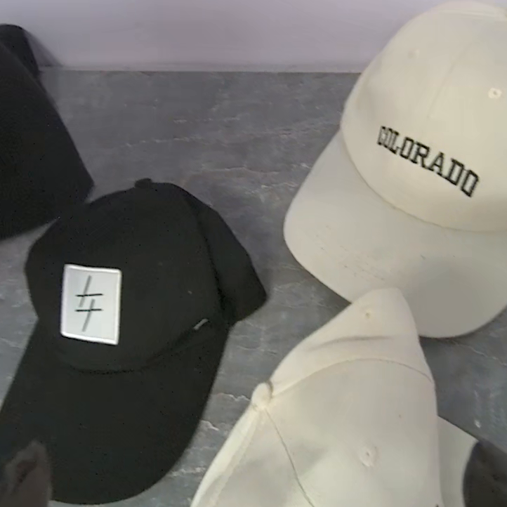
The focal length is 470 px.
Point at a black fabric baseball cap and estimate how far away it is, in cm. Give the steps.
Location: (142, 276)
Opposite edges: (30, 297), (210, 392)
Apparent size = √((210 - 30)² + (392 - 297)²) = 204 px
True size ≈ 15.3 cm
Depth = focal length × true size / apparent size = 470 × 15.3 / 204 = 35.2 cm
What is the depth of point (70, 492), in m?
0.300
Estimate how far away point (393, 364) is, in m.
0.225
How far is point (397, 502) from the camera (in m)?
0.194
